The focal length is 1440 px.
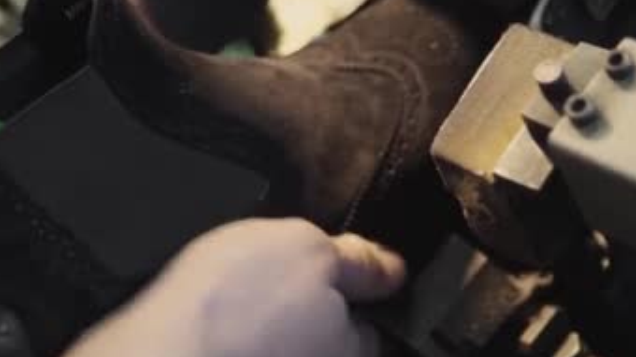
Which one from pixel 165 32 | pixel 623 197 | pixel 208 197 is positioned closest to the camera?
pixel 623 197

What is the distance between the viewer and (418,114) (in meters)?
1.01

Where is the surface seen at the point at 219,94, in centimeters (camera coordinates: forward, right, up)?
(91, -6, 5)

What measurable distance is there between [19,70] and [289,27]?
0.30 meters

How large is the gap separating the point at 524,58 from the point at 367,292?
0.65ft

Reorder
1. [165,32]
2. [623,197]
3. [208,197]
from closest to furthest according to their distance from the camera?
[623,197] < [208,197] < [165,32]

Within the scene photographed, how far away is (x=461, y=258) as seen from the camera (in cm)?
100

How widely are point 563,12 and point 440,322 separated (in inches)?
9.1

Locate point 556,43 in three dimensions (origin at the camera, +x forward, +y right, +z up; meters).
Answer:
(0.89, 0.15, 0.08)

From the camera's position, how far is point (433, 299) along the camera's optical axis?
1.00 metres

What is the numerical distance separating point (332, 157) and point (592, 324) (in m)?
0.22

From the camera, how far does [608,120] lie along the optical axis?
721 millimetres

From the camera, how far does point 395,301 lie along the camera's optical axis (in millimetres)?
1016

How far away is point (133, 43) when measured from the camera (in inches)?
33.8

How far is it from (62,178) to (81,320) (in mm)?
84

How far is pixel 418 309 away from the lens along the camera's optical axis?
1007 millimetres

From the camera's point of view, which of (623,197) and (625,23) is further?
(625,23)

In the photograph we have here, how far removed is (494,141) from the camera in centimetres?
86

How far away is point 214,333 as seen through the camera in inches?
32.7

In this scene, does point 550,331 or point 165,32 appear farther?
point 165,32

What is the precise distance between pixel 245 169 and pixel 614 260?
0.25 meters

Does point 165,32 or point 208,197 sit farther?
point 165,32

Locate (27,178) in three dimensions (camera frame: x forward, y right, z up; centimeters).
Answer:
(85, -17, 0)
